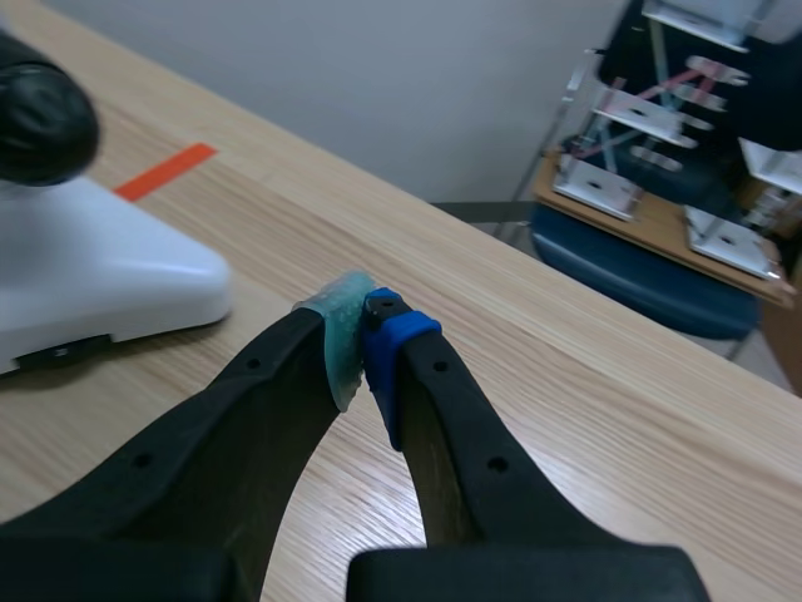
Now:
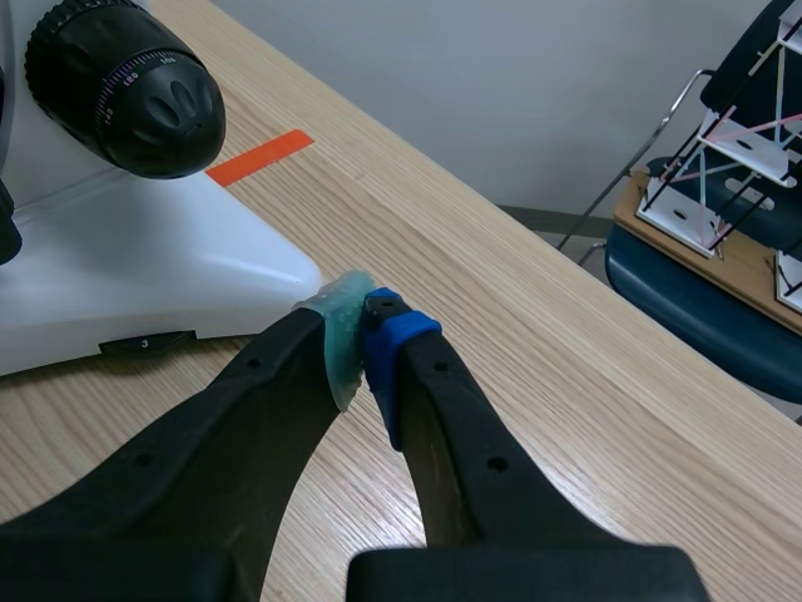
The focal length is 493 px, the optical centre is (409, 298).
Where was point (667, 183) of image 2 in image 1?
[579, 158]
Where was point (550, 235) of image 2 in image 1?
[483, 224]
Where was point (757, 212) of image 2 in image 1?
[662, 173]
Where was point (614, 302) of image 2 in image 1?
[519, 259]
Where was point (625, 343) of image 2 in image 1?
[533, 293]
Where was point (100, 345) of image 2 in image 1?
[17, 359]
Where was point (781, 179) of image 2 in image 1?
[678, 141]
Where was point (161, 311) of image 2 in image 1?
[73, 318]
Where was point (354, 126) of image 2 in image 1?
[255, 133]
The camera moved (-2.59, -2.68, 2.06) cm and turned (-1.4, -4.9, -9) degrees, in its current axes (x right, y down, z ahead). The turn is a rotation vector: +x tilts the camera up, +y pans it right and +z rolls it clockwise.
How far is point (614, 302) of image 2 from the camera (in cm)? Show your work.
Same point in image 1: (519, 259)
Lens distortion: small
Corrected for the turn = (519, 259) rotated by (1.4, 4.9, 9) degrees = (570, 267)
Shift in x = 570 − 614 = -44 px
Pixels from centre = 570 − 409 = 161 px
Depth = (focal length × move right − pixels from centre × move ahead) ÷ shift = (493 × (-2.59) − 161 × 2.06) ÷ (-44) = (-1276.87 − 331.66) ÷ (-44) = -1608.53 ÷ (-44) = 36.6 cm
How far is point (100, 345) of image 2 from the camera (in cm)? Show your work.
Same point in image 1: (17, 359)
Lens distortion: small
Corrected for the turn = (17, 359) rotated by (1.4, 4.9, 9) degrees = (78, 289)
Shift in y = 289 − 345 = -56 px
Pixels from centre = 289 − 298 = -9 px
Depth = (focal length × move down − pixels from centre × move ahead) ÷ shift = (493 × (-2.68) − (-9) × 2.06) ÷ (-56) = (-1321.24 − (-18.54)) ÷ (-56) = -1302.7 ÷ (-56) = 23.3 cm
